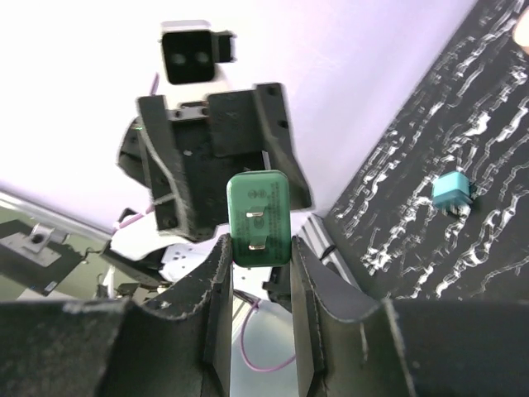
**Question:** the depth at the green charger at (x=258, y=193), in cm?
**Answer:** 13.5 centimeters

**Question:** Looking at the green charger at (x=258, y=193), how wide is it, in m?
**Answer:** 0.025 meters

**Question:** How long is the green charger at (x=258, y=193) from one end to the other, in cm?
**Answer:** 4.1 centimeters

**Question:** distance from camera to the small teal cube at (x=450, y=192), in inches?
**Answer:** 17.6 inches

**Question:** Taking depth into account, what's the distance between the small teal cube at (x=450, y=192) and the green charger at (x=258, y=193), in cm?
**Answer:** 40.5 centimeters

